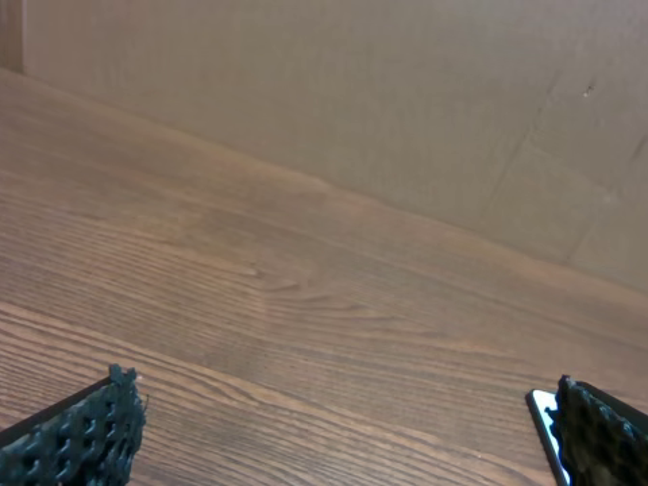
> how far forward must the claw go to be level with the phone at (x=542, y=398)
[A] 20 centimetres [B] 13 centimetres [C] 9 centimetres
A
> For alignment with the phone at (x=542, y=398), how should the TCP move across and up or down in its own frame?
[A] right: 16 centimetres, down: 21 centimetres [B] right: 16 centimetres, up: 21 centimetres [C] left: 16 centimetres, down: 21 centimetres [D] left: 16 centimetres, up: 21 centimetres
A
